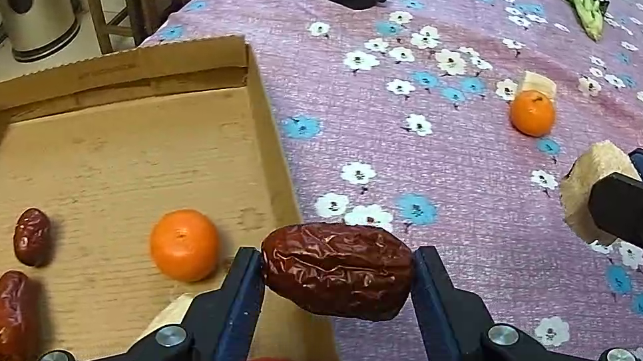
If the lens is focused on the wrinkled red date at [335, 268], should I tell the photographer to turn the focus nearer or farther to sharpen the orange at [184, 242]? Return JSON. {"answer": "farther"}
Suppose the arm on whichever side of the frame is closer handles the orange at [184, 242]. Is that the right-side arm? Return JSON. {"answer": "no"}
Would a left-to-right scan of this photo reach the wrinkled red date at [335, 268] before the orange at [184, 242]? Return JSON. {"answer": "no"}
